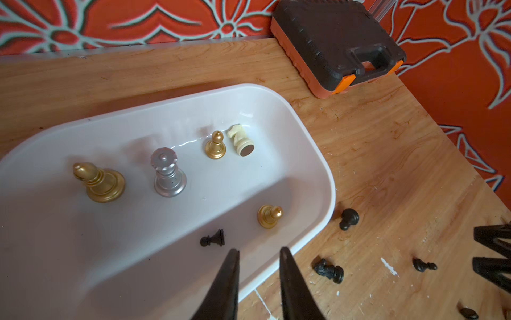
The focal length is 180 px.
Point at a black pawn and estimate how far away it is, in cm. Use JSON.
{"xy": [212, 239], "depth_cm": 18.1}
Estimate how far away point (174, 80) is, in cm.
25.3
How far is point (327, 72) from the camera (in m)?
0.29
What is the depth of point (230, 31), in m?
0.34
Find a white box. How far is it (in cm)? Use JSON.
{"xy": [330, 177], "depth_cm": 18.8}
